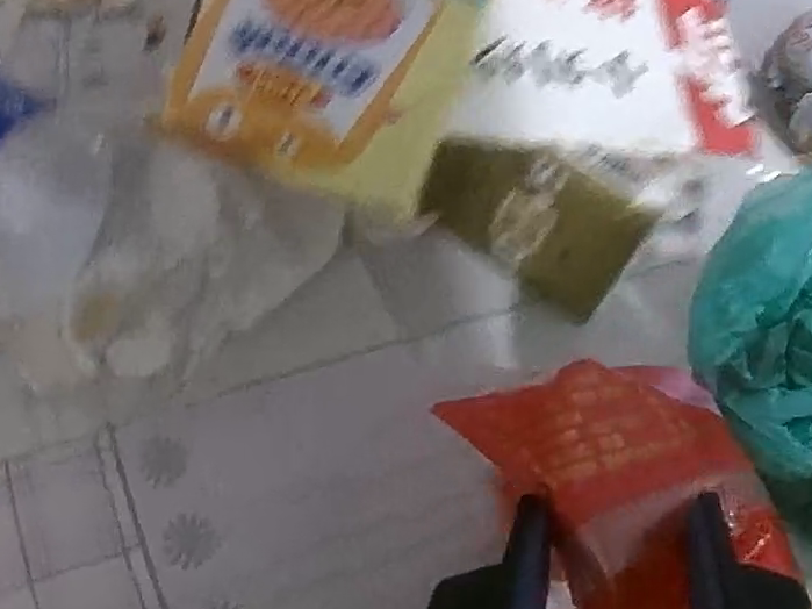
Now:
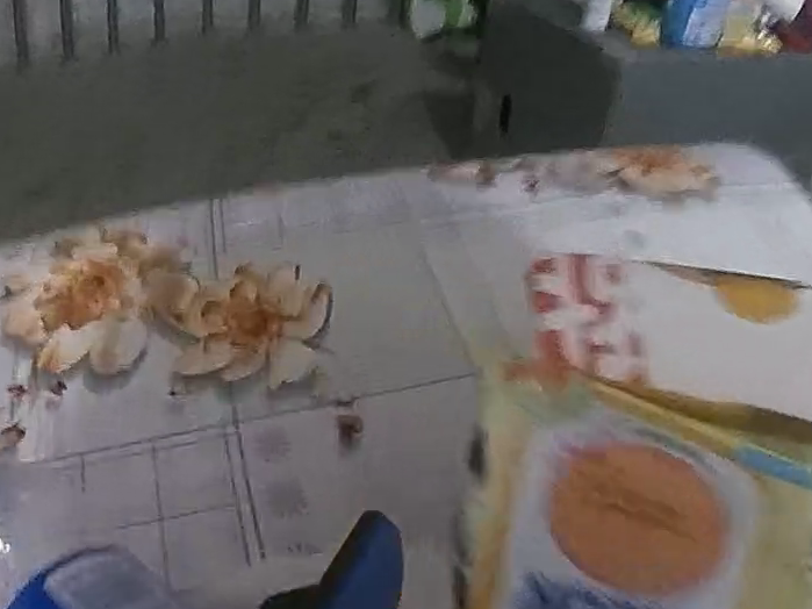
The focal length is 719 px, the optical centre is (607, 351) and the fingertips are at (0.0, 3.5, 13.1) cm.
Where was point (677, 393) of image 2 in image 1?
out of view
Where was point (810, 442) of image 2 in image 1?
out of view
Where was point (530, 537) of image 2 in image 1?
out of view
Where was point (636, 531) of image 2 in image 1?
[327, 3]
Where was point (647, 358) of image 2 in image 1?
out of view
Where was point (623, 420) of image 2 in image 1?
out of view
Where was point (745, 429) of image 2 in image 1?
out of view
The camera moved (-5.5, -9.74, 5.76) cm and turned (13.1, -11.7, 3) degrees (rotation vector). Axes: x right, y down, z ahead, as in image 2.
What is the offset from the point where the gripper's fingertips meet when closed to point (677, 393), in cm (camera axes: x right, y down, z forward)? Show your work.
Same point in image 1: out of view, so can't triangulate
Depth by eye ≈ 17.6 cm
Right of the camera = (x - centre x) · depth / focal length = (677 - 607) · 17.6 / 719 = 1.7 cm
Down from the camera = (y - centre y) · depth / focal length = (393 - 351) · 17.6 / 719 = 1.0 cm
Offset = (right, down, depth) - fingertips = (1.7, 1.0, 17.6) - (0.0, 3.5, 13.1) = (1.7, -2.5, 4.5) cm
Between the fingers? no
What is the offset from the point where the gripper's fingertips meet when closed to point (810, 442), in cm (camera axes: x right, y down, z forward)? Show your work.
Same point in image 1: out of view, so can't triangulate
Depth by eye ≈ 17.8 cm
Right of the camera ≈ 5.2 cm
Down from the camera ≈ 2.3 cm
Offset = (right, down, depth) - fingertips = (5.2, 2.3, 17.8) - (0.0, 3.5, 13.1) = (5.2, -1.2, 4.7) cm
Between the fingers? no
